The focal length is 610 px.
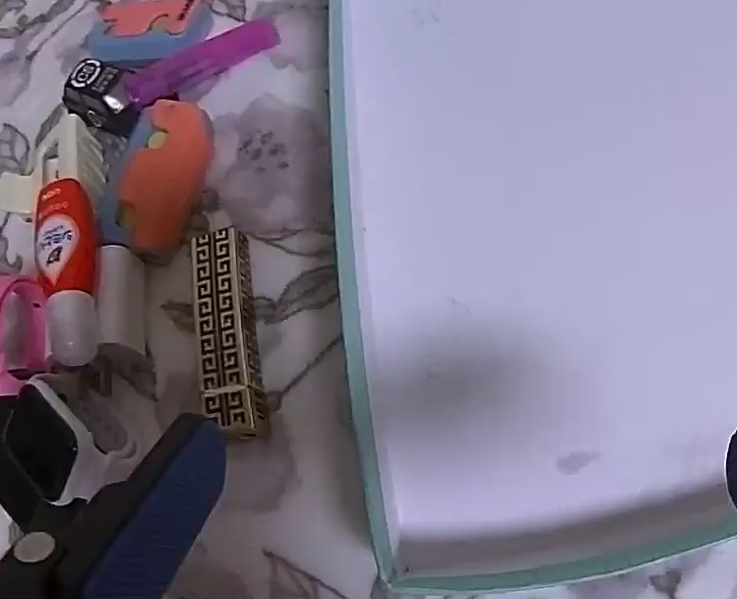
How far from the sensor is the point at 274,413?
0.220 m

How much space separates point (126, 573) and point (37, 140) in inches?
11.83

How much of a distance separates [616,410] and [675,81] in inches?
5.85

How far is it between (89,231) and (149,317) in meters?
0.045

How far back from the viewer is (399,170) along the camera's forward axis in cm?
24.0

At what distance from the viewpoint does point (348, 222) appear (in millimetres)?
209

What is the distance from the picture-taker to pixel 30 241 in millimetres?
277

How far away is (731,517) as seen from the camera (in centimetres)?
16.7

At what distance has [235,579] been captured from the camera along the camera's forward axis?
0.201 meters

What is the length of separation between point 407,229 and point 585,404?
0.093 metres

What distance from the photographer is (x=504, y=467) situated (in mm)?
194

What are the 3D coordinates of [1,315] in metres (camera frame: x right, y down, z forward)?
(-0.143, 0.009, 0.203)

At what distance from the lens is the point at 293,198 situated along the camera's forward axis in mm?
251

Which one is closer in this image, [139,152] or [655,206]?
[655,206]

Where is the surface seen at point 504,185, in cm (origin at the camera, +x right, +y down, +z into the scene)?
(5.2, -4.4, 22.8)

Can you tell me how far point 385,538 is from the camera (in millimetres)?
174

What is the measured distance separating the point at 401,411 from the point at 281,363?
5.0 cm

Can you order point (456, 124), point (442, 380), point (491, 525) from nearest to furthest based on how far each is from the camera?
point (491, 525) < point (442, 380) < point (456, 124)

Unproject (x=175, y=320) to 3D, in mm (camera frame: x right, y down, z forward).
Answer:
(-80, 10, 243)

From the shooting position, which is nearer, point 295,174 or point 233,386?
point 233,386

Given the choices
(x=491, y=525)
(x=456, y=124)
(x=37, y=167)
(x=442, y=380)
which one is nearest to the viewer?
(x=491, y=525)

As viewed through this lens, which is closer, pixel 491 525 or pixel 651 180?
pixel 491 525

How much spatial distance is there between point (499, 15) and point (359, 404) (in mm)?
193
